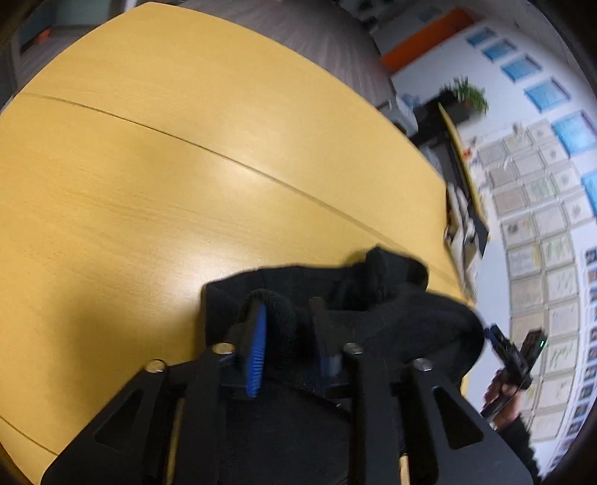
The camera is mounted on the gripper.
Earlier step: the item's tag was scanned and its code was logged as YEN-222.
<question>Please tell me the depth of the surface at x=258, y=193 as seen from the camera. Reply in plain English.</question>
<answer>The surface at x=258, y=193 sits about 28.1 cm away.</answer>
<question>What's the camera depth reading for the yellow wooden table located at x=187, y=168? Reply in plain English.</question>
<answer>Estimated at 23.8 cm.</answer>
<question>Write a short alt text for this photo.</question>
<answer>Grippers handling black cloth on a table</answer>
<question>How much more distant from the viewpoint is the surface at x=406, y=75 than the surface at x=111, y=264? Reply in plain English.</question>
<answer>Depth difference is 263.9 cm.</answer>
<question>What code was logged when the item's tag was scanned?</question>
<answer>The code logged from the tag was YEN-222.</answer>
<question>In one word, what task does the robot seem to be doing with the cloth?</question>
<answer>Folding</answer>
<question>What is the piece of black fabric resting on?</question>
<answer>The black fabric is resting on a yellow wooden table.</answer>
